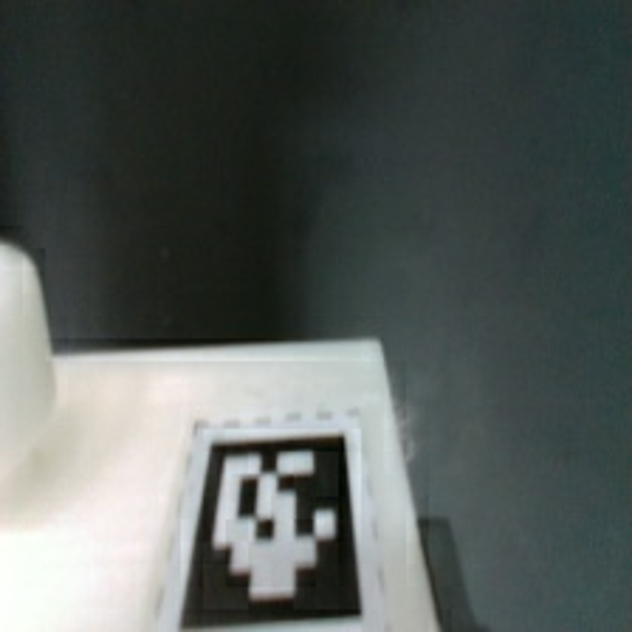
What's the range from the camera to pixel <187, 260>, in cm?
12.9 cm.

Camera-wise, pixel <339, 142> or pixel <438, 396>, which is closer?
Pixel <339, 142>.

Less than 6.7 cm from the camera: is that where pixel <407, 342> is? Yes or no?
No.

For this image, determine the depth of pixel <458, 294>. Answer in cm.
13.7 cm.

Judging from the image, how far is pixel <407, 342> from pixel <427, 379>, in cm?
1.0 cm.

